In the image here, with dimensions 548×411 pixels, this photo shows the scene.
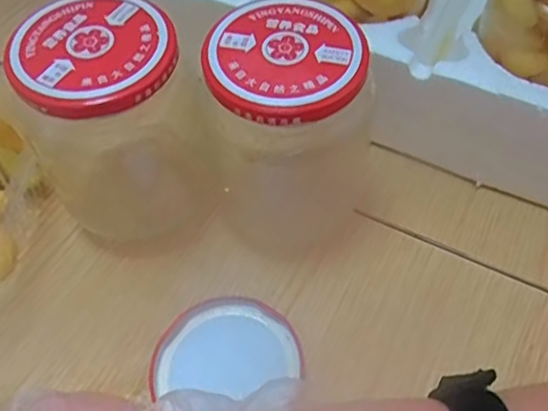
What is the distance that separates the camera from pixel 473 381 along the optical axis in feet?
0.789

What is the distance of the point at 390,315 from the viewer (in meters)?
0.321

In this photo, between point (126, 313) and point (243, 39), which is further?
point (126, 313)

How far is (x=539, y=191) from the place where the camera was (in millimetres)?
344

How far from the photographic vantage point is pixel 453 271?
332mm

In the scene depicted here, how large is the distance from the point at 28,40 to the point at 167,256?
0.132 m

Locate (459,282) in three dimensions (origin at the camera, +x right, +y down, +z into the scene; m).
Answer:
(0.101, 0.042, 0.328)

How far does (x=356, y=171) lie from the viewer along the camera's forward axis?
0.360 meters

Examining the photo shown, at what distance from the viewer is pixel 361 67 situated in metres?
0.251

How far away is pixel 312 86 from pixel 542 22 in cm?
13.2

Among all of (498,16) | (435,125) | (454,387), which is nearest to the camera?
(454,387)

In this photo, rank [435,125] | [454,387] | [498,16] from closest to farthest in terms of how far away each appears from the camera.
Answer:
[454,387] < [498,16] < [435,125]

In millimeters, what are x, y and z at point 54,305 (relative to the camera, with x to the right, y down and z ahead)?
(-114, 52, 331)

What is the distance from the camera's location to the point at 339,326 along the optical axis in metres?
0.319

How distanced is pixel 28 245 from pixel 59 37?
0.435 feet

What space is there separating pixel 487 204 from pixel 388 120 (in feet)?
0.254

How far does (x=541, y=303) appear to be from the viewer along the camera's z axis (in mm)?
322

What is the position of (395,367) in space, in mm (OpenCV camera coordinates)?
(61, 80, 306)

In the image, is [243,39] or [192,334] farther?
[192,334]

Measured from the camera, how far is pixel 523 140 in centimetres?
31.9

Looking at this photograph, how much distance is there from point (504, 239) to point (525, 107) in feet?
0.260

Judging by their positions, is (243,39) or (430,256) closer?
(243,39)

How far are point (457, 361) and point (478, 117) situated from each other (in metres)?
0.128
